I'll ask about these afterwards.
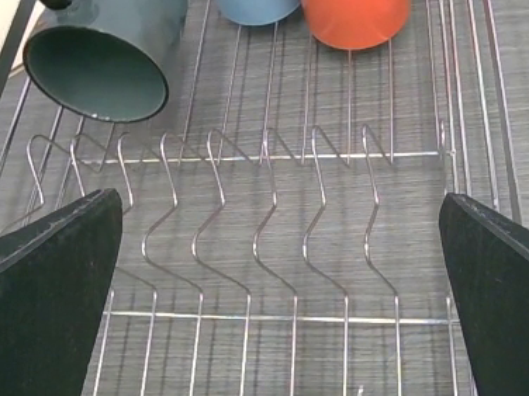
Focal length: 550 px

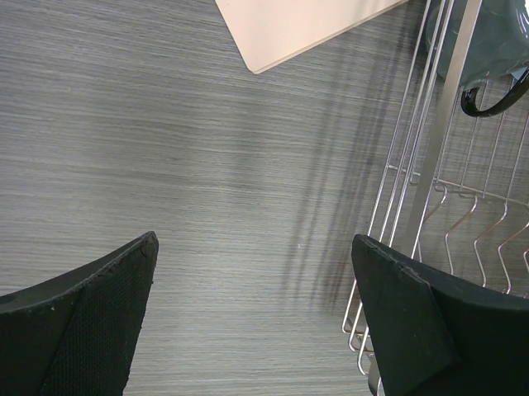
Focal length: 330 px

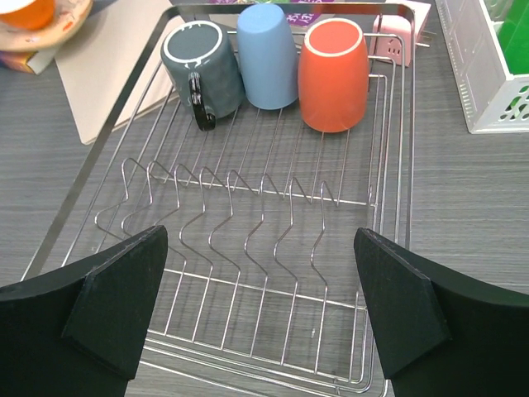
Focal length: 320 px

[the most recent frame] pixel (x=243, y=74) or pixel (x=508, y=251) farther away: Pixel (x=243, y=74).
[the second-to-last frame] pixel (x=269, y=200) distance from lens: 12.5 inches.
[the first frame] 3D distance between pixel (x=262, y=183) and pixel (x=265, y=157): 0.8 inches.
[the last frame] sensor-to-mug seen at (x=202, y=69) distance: 14.3 inches.
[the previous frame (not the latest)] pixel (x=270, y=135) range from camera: 12.3 inches.
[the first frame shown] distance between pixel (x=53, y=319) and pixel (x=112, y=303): 11.4 inches.
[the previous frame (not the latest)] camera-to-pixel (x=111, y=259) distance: 4.3 inches.
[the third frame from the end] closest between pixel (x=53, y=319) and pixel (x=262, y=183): Pixel (x=53, y=319).
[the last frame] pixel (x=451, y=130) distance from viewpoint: 15.8 inches.
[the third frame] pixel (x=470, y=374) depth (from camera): 2.7 inches.
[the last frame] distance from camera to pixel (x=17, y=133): 20.3 inches.
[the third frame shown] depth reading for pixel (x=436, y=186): 14.7 inches.
